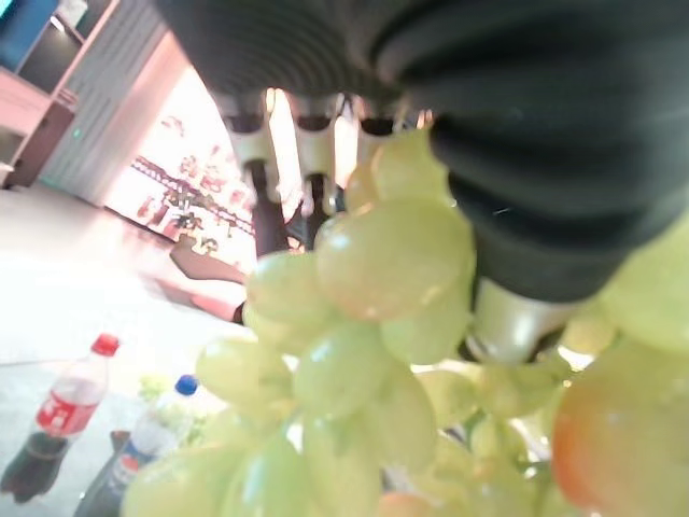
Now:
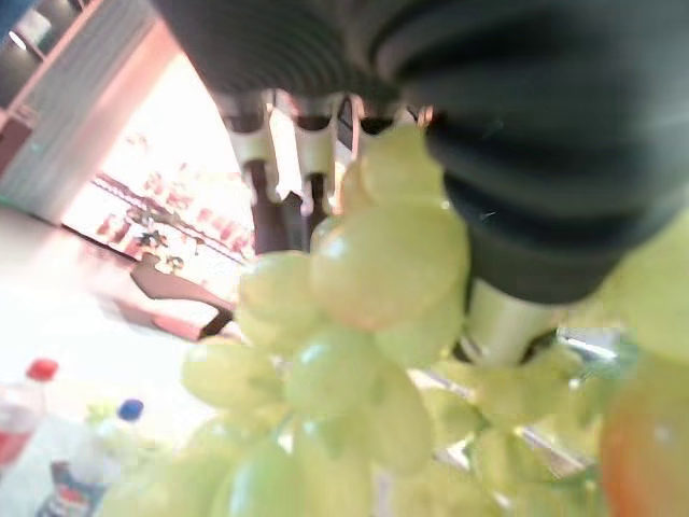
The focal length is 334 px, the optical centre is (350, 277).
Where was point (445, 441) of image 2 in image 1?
hidden
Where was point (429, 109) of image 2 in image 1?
on the gripper
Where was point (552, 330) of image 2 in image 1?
on the gripper
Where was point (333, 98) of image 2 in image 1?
on the gripper
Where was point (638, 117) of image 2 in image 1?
on the gripper
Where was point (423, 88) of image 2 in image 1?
on the gripper
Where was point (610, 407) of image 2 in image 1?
out of view
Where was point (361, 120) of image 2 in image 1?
on the gripper
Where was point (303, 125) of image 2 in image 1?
on the gripper
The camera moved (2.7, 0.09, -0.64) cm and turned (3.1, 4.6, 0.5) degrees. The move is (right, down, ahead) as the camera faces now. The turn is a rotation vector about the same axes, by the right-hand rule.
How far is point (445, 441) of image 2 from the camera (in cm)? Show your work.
Match in image 1: hidden, so can't triangulate
Depth ≈ 9.7 cm
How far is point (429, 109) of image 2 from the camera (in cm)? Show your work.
Match in image 1: it moves with the camera, so can't triangulate
Depth ≈ 5.8 cm
